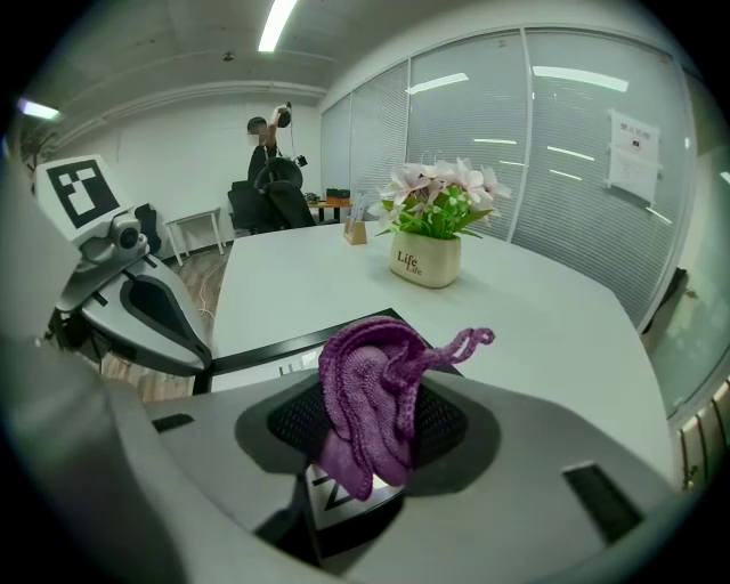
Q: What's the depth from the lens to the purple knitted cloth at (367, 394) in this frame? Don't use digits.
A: Eight centimetres.
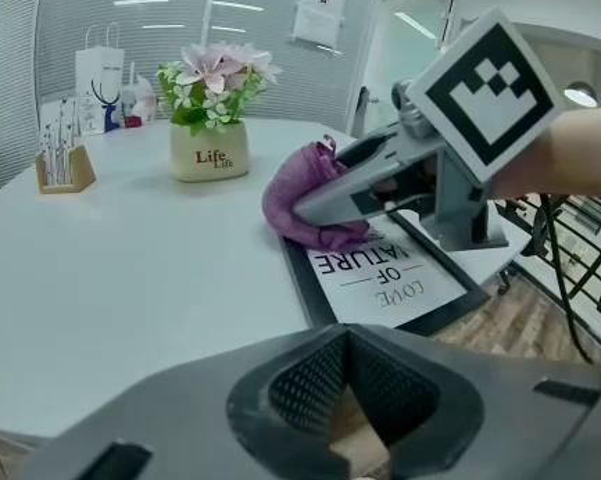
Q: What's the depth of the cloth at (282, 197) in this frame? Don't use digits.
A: Eighteen centimetres.
